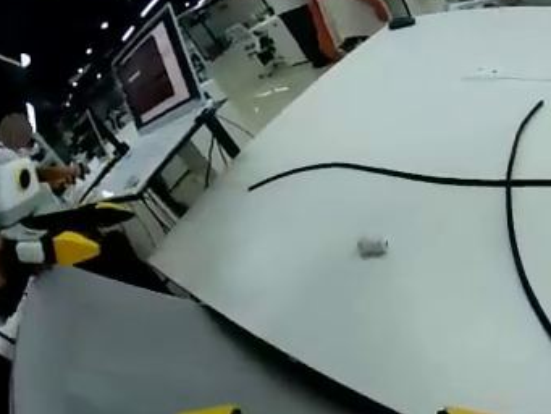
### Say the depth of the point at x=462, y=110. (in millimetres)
471 mm

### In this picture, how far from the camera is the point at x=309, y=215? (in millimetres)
478 mm

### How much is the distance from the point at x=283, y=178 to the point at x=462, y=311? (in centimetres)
39.9 cm

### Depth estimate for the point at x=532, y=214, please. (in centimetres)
27.8 cm

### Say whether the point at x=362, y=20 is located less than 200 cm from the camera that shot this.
no

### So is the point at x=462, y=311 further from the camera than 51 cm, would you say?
no

